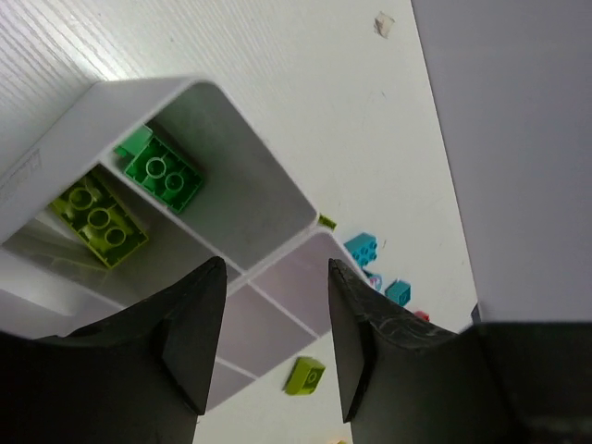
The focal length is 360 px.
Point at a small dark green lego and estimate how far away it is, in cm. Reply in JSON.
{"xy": [307, 372], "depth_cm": 43.3}
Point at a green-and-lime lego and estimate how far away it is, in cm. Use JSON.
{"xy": [87, 205], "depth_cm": 21.8}
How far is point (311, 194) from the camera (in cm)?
37.5
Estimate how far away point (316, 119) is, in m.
0.349
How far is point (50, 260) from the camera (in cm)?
18.7
